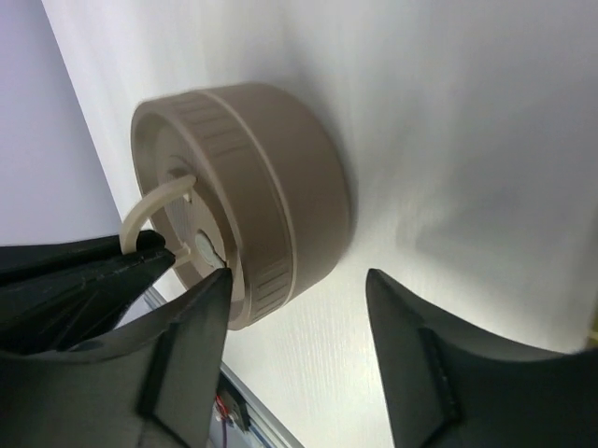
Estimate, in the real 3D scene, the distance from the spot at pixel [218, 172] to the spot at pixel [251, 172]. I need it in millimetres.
Estimated: 13 millimetres.

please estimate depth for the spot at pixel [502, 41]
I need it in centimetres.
The depth is 10.0 centimetres.

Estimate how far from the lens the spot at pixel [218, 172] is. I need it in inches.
5.2 inches.

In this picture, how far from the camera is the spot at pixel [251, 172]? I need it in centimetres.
It's 14.0 centimetres away.

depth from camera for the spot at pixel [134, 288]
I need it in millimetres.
Depth: 166 millimetres.

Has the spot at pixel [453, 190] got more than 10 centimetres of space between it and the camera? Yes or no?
yes

